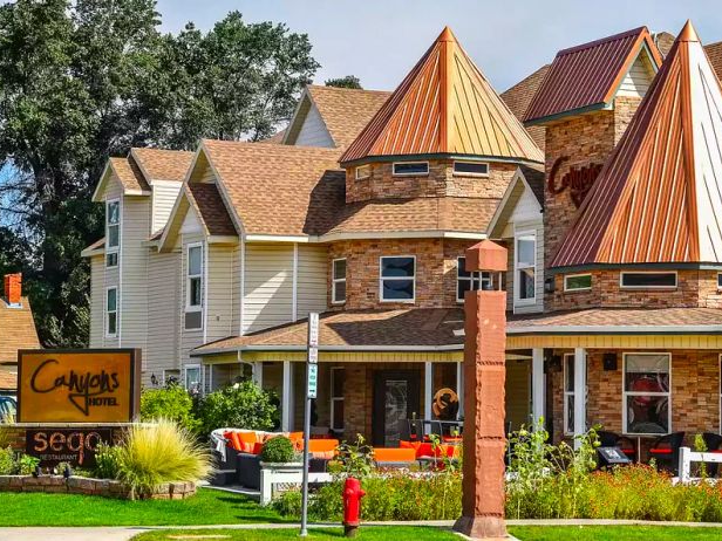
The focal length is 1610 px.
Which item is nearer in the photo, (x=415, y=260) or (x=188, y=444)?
(x=188, y=444)

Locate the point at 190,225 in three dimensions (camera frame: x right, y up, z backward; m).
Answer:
(-4.74, 1.25, -44.75)

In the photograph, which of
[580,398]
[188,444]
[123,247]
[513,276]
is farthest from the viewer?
[123,247]

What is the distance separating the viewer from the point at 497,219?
40.4 m

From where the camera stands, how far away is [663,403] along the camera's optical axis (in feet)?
110

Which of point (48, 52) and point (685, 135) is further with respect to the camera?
point (48, 52)

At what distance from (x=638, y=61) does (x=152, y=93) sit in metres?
35.4

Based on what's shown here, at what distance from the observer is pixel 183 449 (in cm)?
2710

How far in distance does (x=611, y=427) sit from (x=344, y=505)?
13.2m

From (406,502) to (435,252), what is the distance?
18.5 m

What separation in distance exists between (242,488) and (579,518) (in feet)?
24.7

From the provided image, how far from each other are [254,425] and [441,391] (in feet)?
15.9

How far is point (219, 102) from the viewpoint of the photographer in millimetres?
74067

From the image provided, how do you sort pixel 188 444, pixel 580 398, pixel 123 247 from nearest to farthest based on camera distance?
pixel 188 444
pixel 580 398
pixel 123 247

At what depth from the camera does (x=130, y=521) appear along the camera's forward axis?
77.9ft

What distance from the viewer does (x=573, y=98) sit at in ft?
123

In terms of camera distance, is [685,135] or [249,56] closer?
[685,135]

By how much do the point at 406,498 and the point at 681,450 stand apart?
16.0 feet

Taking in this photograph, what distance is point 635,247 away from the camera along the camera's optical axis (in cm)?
3387

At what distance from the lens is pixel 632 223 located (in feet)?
112

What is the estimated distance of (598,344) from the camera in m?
32.3

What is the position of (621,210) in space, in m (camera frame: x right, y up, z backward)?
(5.58, 1.29, -34.50)

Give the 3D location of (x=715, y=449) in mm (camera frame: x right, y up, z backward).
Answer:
(6937, -3497, -31526)
